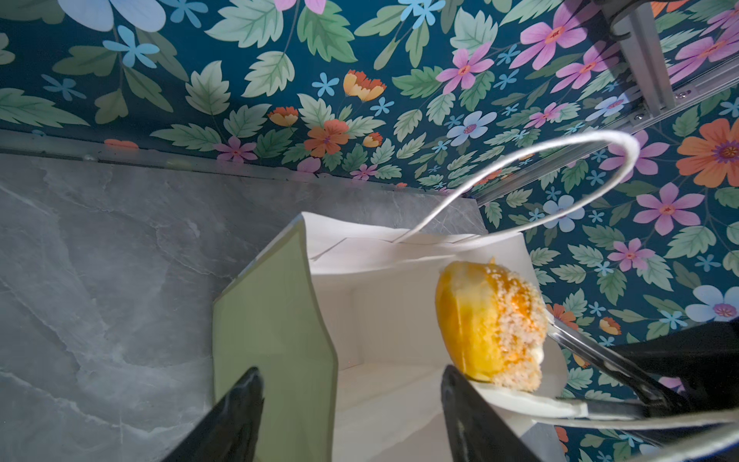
What's the 3D distance the spot at 631,231 to the spot at 370,138?
A: 621 mm B: 340 mm
A
Of the spot at 88,259 and the spot at 370,138, is the latter farther from the camera?
A: Yes B: No
A
What's the camera's distance to the spot at 631,231?
A: 569 mm B: 942 mm
A
